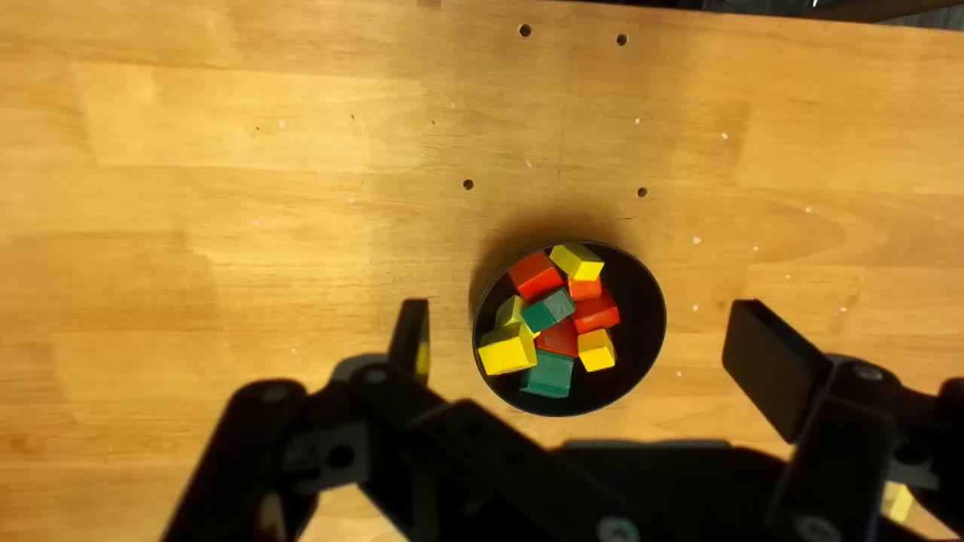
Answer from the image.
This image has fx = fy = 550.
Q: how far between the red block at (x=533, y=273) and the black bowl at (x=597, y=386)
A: 13.4 centimetres
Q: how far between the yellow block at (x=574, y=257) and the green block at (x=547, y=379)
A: 11.9 centimetres
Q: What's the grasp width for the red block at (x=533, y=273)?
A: 3.9 centimetres
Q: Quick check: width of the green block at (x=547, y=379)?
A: 4.1 centimetres
